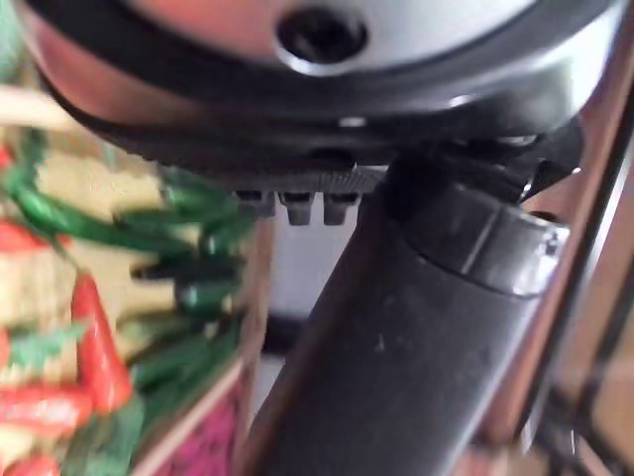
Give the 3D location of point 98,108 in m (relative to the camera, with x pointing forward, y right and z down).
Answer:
(0.047, -0.037, -0.023)

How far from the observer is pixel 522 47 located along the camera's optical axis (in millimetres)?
39

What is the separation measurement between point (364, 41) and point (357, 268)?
0.037m

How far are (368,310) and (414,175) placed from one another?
0.089 ft

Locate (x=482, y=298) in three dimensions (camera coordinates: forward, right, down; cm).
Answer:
(5.1, 2.7, 0.8)

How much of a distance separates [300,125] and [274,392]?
0.056 m

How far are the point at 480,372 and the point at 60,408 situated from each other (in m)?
0.336

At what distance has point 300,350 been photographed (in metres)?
0.065

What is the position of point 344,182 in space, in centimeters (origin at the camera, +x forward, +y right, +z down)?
(7.7, 0.4, -1.8)

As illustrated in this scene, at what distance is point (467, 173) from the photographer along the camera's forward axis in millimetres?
52

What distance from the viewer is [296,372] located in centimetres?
6.3

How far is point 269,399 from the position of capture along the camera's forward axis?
68mm

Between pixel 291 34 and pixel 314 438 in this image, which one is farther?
pixel 314 438

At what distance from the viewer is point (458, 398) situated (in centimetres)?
5.2

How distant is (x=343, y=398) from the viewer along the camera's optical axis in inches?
2.19

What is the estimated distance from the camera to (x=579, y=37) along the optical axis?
0.122 ft

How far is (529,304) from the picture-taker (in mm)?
57

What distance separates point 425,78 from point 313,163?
2.7 centimetres

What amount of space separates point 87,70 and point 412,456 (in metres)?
0.080
